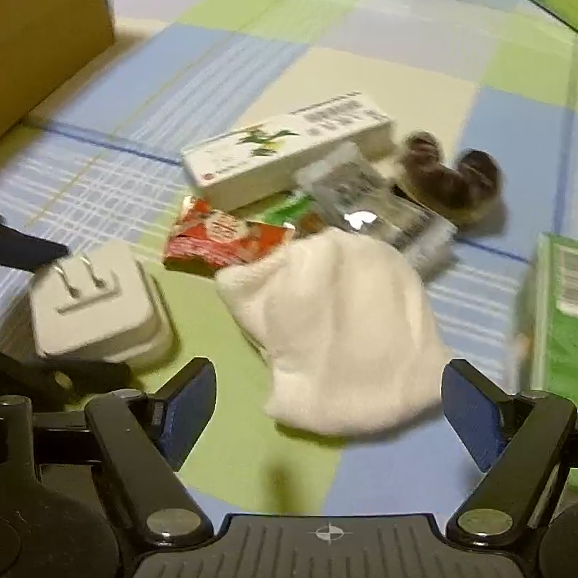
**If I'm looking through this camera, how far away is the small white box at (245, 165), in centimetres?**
Approximately 29.0 cm.

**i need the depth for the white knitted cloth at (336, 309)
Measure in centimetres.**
21.1 cm, roughly.

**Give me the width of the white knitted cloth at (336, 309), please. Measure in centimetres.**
Something like 7.3 cm.

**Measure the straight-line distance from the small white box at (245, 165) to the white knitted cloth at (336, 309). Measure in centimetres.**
Roughly 11.6 cm in a straight line.

